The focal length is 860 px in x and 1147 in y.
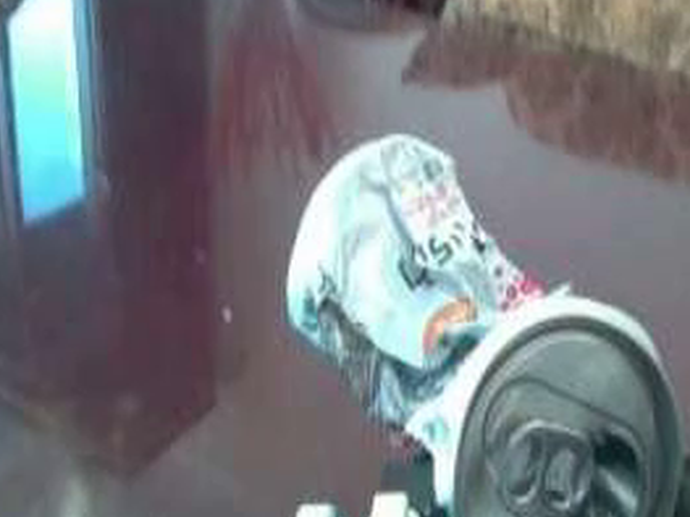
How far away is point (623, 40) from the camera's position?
1.081 metres

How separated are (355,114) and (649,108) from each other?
0.786ft

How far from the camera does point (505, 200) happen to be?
20.20 inches

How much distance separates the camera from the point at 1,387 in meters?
0.367

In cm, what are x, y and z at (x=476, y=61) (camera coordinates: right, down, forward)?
(11.3, -12.6, 71.6)

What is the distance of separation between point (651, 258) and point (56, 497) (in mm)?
314

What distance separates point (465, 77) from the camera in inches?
26.86

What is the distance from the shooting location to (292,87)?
2.122 feet

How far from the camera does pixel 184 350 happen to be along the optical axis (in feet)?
1.278

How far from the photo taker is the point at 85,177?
0.519 m

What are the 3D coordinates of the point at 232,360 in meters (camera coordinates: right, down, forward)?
(-0.046, 0.032, 0.383)

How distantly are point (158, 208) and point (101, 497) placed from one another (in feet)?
0.626

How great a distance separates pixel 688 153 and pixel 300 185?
283 mm

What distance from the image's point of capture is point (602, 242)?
477mm

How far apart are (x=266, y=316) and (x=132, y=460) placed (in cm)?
9.4

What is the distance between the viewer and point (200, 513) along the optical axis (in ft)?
1.032

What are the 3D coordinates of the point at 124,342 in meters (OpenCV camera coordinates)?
(-0.093, 0.027, 0.394)
